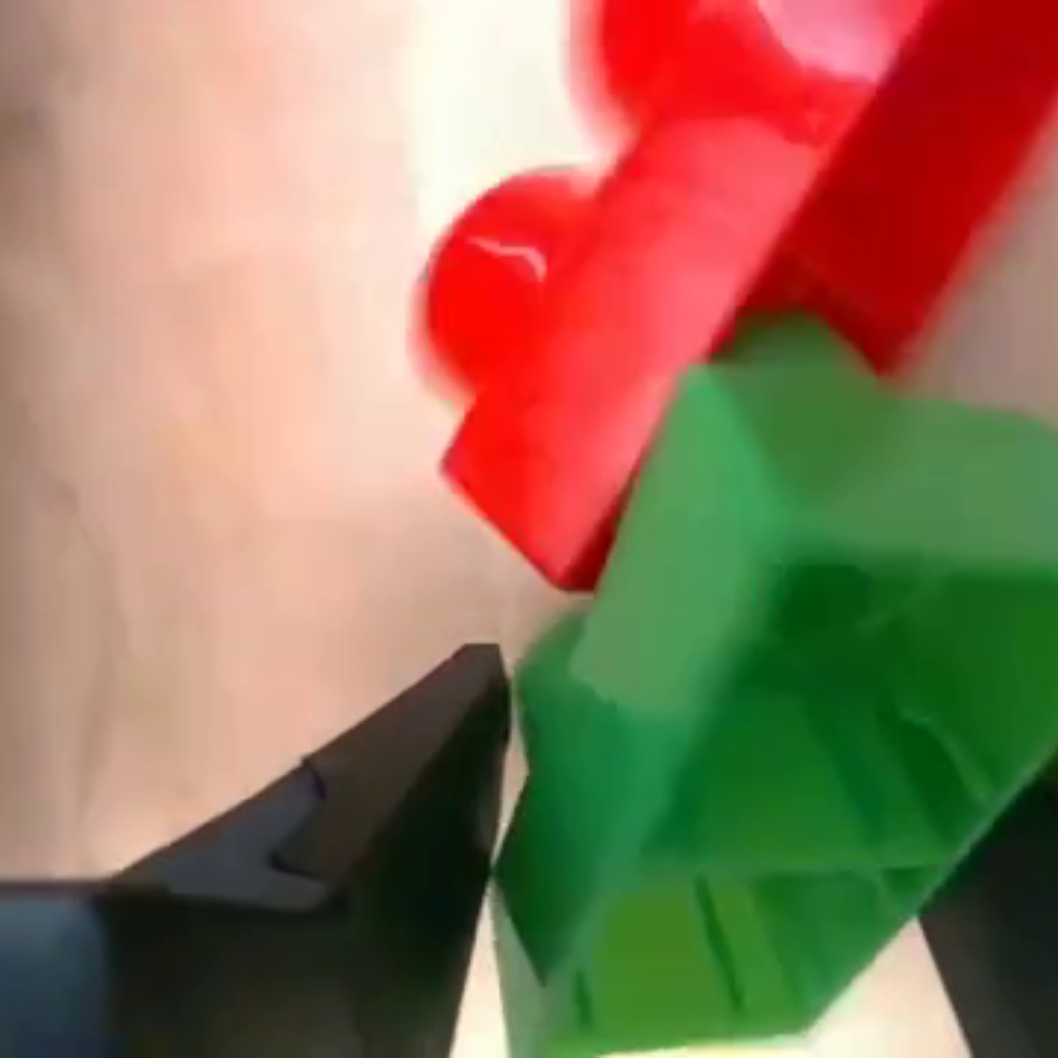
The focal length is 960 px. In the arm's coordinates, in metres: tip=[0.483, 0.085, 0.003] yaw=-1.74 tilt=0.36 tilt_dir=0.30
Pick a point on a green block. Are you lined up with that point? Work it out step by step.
Green block: pixel (830, 706)
Spot straight below the gripper: (689, 704)
Offset right in the picture ≈ 0.013 m
Offset up in the picture ≈ 0.008 m
Picture right, in the arm's axes = (cos(yaw), sin(yaw)) = (cos(-1.74), sin(-1.74)) = (-0.168, -0.986)
Picture up, in the arm's axes = (-sin(yaw), cos(yaw)) = (0.986, -0.168)
Move = offset right × picture right + offset up × picture up = 0.013 × (-0.168, -0.986) + 0.008 × (0.986, -0.168) = (0.006, -0.014) m
Goal = tip + move = (0.483, 0.085) + (0.006, -0.014) = (0.489, 0.071) m
Length of the move = √(0.006² + (-0.014)²) = 0.015 m
Lined up (within 0.02 m)? 0.015 < 0.02, so yes
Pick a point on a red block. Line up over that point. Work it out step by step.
Red block: pixel (742, 236)
Spot straight below the gripper: (689, 704)
Offset right in the picture ≈ 0.007 m
Offset up in the picture ≈ 0.044 m
Picture right, in the arm's axes = (cos(yaw), sin(yaw)) = (cos(-1.74), sin(-1.74)) = (-0.168, -0.986)
Picture up, in the arm's axes = (-sin(yaw), cos(yaw)) = (0.986, -0.168)
Move = offset right × picture right + offset up × picture up = 0.007 × (-0.168, -0.986) + 0.044 × (0.986, -0.168) = (0.042, -0.014) m
Goal = tip + move = (0.483, 0.085) + (0.042, -0.014) = (0.525, 0.071) m
Length of the move = √(0.042² + (-0.014)²) = 0.044 m
Already lined up (within 0.02 m)? 0.044 ≥ 0.02, so no
